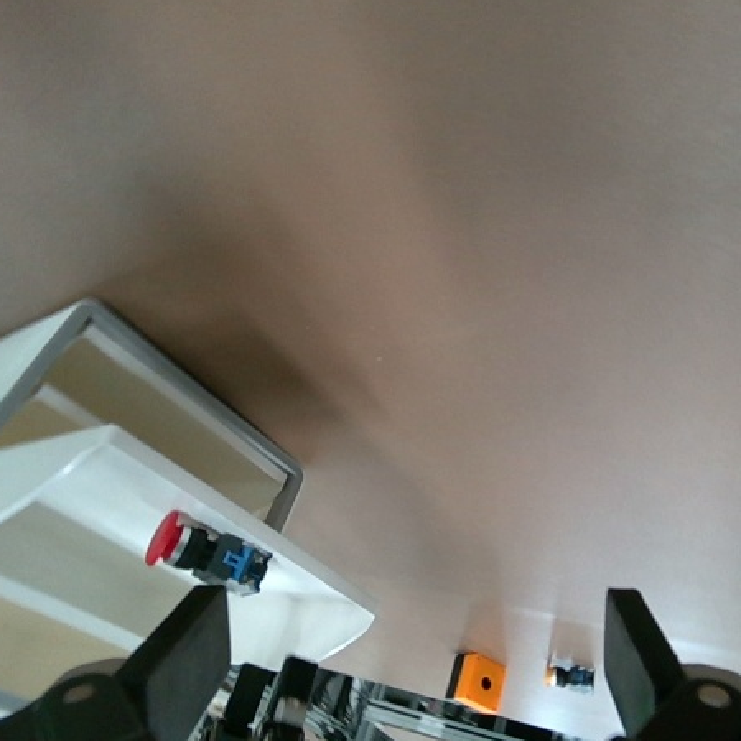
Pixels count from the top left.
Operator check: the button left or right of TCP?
Pretty sure it's left.

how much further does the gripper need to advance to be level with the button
The button: 26.9 cm.

